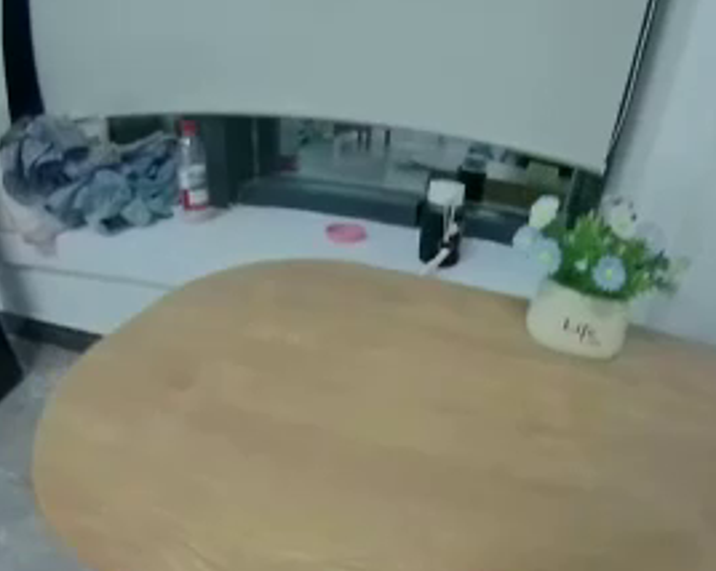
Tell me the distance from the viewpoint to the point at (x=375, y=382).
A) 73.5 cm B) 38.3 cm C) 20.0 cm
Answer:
B
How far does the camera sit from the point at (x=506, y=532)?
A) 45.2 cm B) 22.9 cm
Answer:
B
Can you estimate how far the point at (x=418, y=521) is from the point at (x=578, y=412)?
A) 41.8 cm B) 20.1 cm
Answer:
B
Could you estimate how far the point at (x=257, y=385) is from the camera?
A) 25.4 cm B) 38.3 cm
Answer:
B
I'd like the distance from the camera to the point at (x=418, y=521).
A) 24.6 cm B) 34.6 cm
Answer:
A
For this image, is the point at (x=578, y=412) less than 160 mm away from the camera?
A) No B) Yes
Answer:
A
